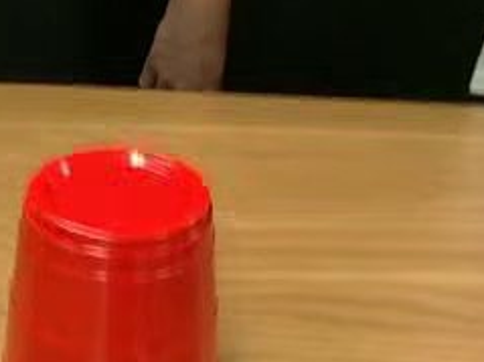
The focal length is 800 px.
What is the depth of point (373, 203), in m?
0.491
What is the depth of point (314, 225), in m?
0.464
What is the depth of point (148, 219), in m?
0.243
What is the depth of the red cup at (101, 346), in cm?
27.0
